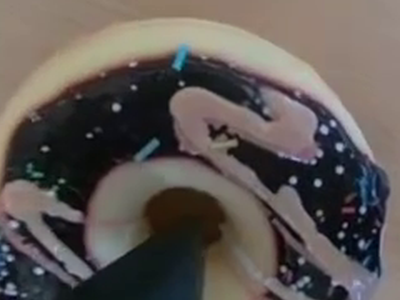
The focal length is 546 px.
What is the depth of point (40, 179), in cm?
9.1
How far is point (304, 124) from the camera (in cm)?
9.1
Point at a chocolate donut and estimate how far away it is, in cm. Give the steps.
Location: (179, 209)
Opposite edges: (2, 117), (371, 293)
Span in the image = sqrt((371 - 2)^2 + (293 - 117)^2) = 409 px
Real span: about 7.4 cm
Distance = focal length * real span / span in the image = 546 * 7.4 / 409 = 9.9 cm
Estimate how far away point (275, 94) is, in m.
0.089
